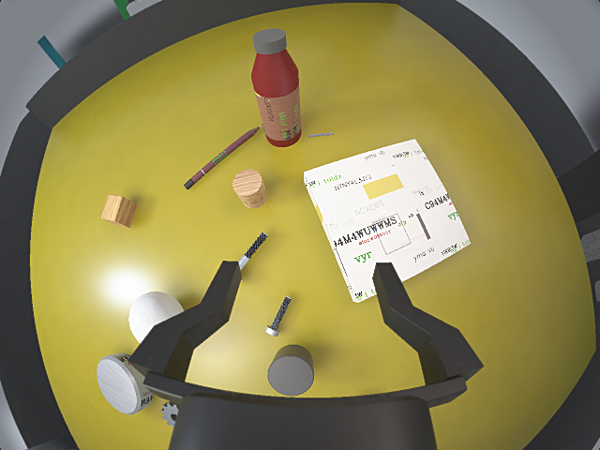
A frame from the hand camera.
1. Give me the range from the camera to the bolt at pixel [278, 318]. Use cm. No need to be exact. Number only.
23
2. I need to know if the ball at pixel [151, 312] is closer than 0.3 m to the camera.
yes
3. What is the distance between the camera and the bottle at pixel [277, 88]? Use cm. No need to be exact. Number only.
20
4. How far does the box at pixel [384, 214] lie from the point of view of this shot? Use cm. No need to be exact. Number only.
24
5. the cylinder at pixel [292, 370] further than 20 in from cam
no
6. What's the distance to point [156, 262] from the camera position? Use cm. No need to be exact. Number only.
26
